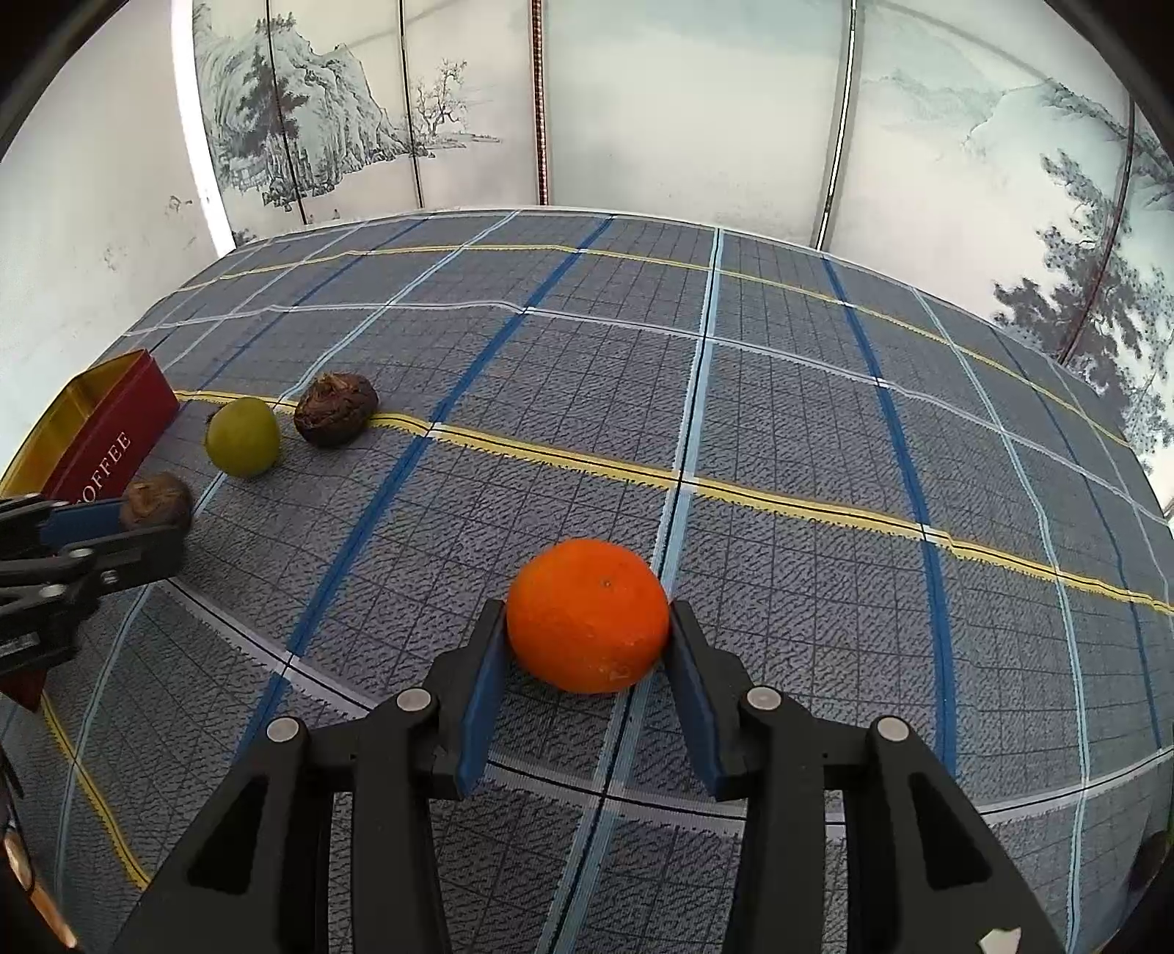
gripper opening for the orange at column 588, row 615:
39 mm
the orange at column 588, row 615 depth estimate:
98 mm
